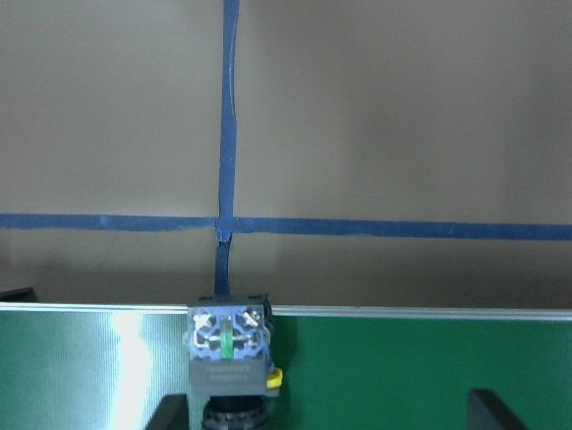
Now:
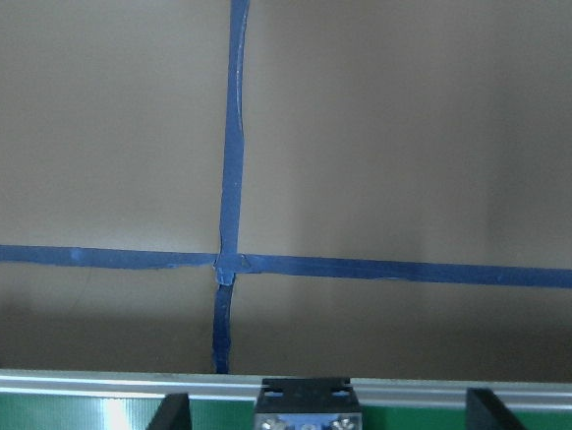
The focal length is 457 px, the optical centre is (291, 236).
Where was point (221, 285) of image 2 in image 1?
[220, 242]
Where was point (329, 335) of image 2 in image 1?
[310, 282]
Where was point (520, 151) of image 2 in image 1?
[465, 125]
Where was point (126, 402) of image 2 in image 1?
[144, 318]
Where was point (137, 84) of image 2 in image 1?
[150, 82]
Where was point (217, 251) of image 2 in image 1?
[216, 215]
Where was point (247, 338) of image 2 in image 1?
[242, 286]
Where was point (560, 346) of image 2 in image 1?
[506, 289]
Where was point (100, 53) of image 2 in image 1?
[120, 59]
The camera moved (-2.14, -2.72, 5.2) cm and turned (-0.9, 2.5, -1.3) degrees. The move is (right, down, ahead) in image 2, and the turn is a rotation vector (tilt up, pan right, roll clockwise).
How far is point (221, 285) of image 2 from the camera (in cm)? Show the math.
In image 1: (220, 242)
Lens distortion: small
Without the rotation = (220, 242) rotated by (0.9, -2.5, 1.3) degrees = (199, 233)
Shift in y = 233 - 285 = -52 px
Pixels from centre = 233 - 236 = -3 px
Depth = (focal length * move down - pixels from centre * move ahead) / shift = (457 * (-2.72) - (-3) * 5.2) / (-52) = (-1243.04 - (-15.6)) / (-52) = -1227.44 / (-52) = 23.6 cm
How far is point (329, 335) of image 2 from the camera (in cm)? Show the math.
In image 1: (310, 282)
Lens distortion: small
Without the rotation = (310, 282) rotated by (0.9, -2.5, 1.3) degrees = (289, 275)
Shift in y = 275 - 335 = -60 px
Pixels from centre = 275 - 236 = 39 px
Depth = (focal length * move down - pixels from centre * move ahead) / shift = (457 * (-2.72) - 39 * 5.2) / (-60) = (-1243.04 - 202.8) / (-60) = -1445.84 / (-60) = 24.1 cm
